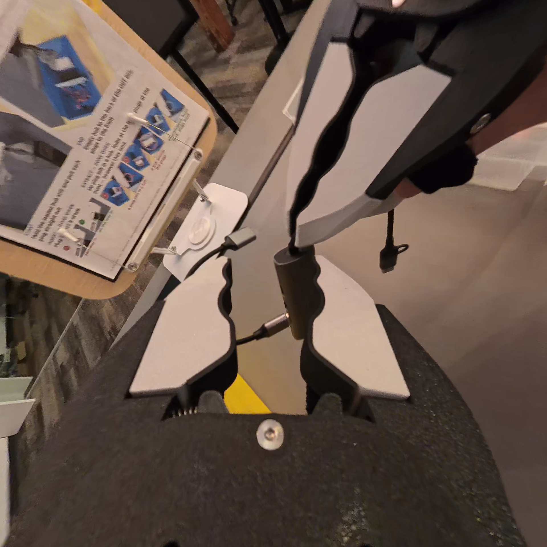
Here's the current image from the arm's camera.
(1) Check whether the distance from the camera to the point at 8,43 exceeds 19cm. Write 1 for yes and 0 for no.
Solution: 1
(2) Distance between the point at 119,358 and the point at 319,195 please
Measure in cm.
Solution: 10.5cm.
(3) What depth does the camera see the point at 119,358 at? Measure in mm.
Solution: 69mm.
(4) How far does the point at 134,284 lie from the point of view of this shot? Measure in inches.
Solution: 78.5in.
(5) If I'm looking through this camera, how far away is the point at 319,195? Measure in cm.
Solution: 11.4cm.
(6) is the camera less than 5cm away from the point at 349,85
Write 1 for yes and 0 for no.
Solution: 0
